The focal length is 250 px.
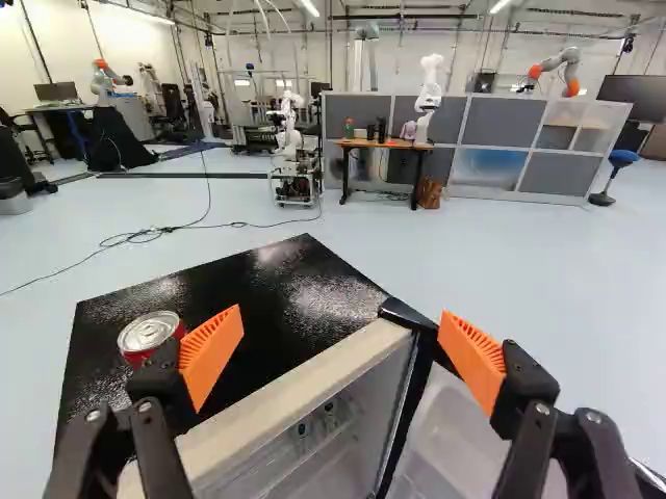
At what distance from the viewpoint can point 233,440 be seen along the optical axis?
26.2 cm

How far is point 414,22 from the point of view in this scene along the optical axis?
6151 mm

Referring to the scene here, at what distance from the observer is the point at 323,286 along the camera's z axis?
0.486 m

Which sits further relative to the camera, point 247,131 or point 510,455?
point 247,131

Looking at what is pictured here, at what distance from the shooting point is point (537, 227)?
8.863ft

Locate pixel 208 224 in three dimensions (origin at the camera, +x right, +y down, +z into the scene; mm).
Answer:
(-1391, -373, 2615)

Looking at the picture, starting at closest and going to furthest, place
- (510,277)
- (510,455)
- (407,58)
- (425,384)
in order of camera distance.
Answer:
1. (510,455)
2. (425,384)
3. (510,277)
4. (407,58)

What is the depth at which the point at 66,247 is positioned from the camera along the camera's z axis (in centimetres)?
215.2

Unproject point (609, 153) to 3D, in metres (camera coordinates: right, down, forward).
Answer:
(3.226, -1.283, 2.900)

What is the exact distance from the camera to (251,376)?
1.073ft

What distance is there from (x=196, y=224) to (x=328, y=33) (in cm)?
682.9

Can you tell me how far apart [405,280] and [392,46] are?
7341 millimetres

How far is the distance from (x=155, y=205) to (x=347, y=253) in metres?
2.529

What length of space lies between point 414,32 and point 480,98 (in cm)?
514.3

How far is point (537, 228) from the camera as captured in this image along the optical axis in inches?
105.44

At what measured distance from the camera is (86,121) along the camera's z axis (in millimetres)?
4649

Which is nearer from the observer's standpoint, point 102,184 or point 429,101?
point 429,101
